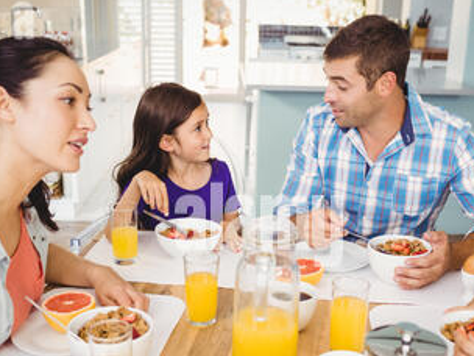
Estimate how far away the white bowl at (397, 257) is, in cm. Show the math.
Edges: (367, 249), (430, 249)
Actual size: about 15.6 cm
Size in pixels = 430 - 367 = 63 px
Focal length: about 620 px
Distance from the camera = focal length * actual size / size in pixels = 620 * 15.6 / 63 = 153.5 cm
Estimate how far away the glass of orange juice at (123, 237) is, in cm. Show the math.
Edges: (123, 210), (123, 265)
Actual size: about 14.4 cm
Size in pixels = 265 - 210 = 55 px
Distance from the camera = focal length * actual size / size in pixels = 620 * 14.4 / 55 = 162.3 cm
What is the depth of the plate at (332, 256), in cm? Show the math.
Edges: (298, 258), (367, 254)
Actual size: about 19.1 cm
Size in pixels = sqrt((367 - 298)^2 + (258 - 254)^2) = 69 px
Distance from the camera = focal length * actual size / size in pixels = 620 * 19.1 / 69 = 171.6 cm
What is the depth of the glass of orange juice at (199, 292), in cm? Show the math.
Edges: (201, 251), (201, 325)
Actual size: about 15.5 cm
Size in pixels = 325 - 251 = 74 px
Distance from the camera = focal length * actual size / size in pixels = 620 * 15.5 / 74 = 129.9 cm
